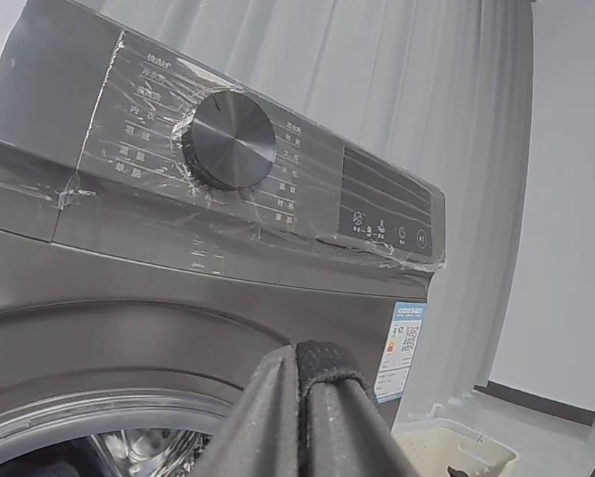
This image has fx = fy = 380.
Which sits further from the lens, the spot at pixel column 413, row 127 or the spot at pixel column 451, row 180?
the spot at pixel column 451, row 180
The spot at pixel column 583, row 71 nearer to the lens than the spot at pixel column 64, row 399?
no
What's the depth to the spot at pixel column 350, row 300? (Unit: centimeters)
~32.9 cm
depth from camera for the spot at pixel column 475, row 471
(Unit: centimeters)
~85.4 cm
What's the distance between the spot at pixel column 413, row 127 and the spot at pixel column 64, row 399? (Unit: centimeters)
~131.8 cm
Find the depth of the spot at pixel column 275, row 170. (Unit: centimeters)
~25.3 cm
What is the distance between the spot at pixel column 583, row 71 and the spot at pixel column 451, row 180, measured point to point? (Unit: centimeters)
~159.5 cm
